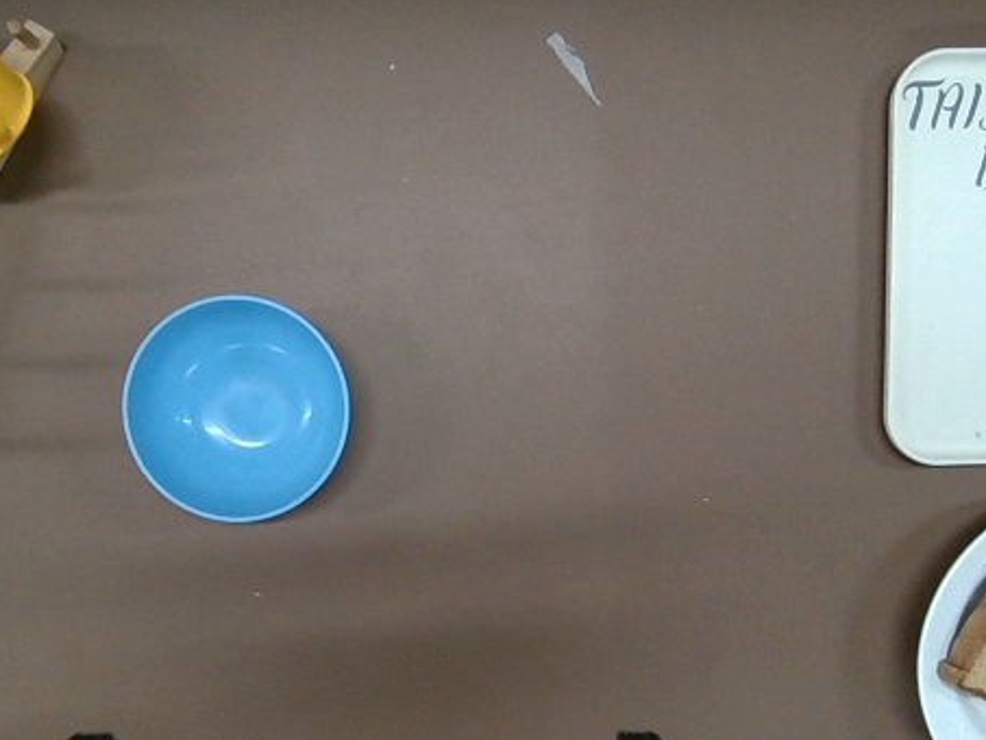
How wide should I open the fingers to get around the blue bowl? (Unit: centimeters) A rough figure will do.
13 cm

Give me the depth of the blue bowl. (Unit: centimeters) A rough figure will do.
53 cm

